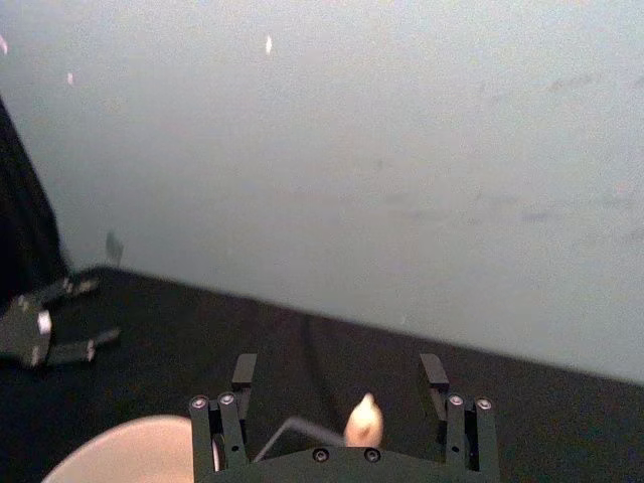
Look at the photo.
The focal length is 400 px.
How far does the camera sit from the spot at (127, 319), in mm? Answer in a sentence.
The camera is 622 millimeters from the spot at (127, 319).
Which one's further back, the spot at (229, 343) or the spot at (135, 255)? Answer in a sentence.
That would be the spot at (135, 255).
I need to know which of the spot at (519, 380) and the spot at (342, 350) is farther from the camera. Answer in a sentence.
The spot at (342, 350) is more distant.
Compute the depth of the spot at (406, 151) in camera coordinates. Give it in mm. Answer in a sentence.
It's 423 millimeters away.
